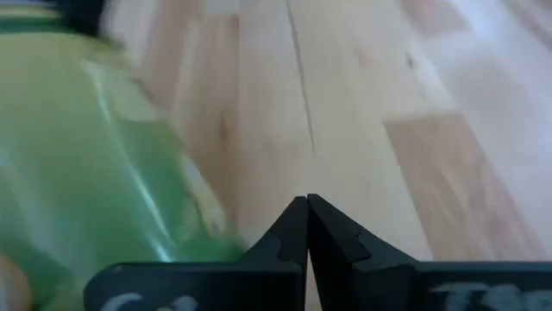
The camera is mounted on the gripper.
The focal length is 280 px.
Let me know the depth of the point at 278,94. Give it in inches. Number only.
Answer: 7.4
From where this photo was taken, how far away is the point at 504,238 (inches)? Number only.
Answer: 4.8
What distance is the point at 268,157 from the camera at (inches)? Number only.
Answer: 6.3
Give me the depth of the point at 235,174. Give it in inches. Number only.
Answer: 6.1
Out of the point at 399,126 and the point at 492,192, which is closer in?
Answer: point at 492,192
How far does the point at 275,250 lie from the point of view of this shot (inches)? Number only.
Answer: 2.5
